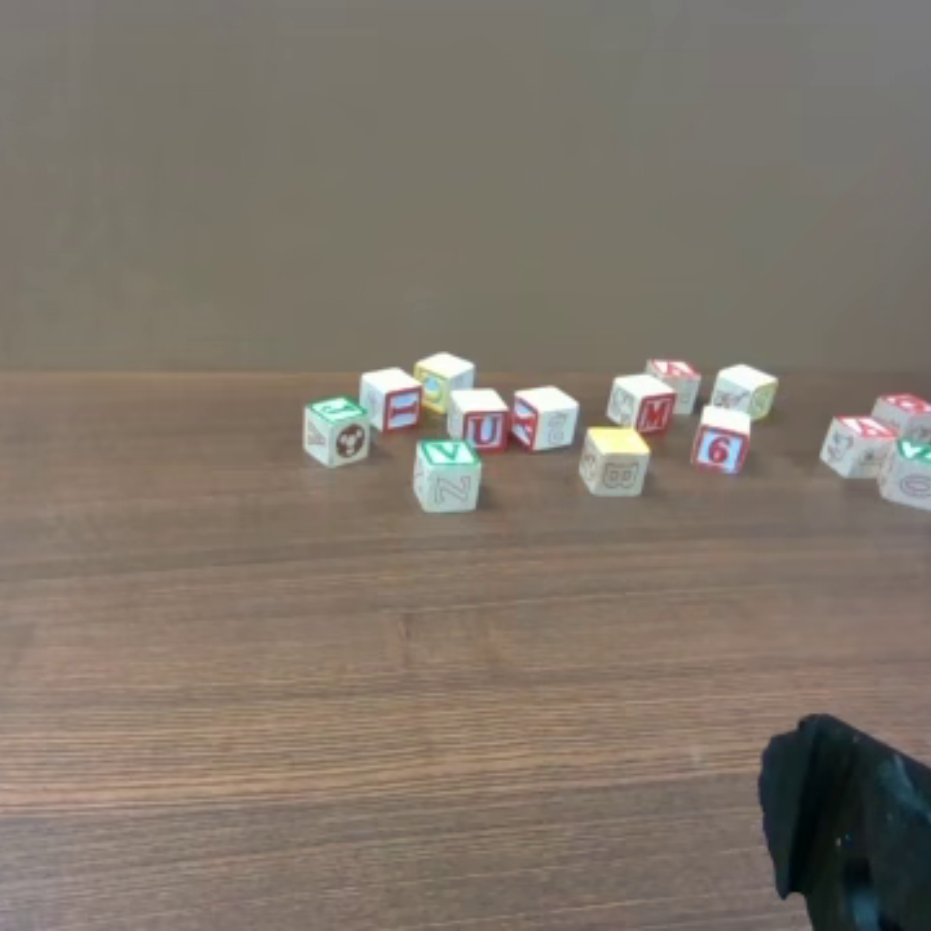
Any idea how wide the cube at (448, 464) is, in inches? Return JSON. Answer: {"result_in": 1.4}
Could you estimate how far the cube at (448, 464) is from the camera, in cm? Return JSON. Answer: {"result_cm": 46.1}
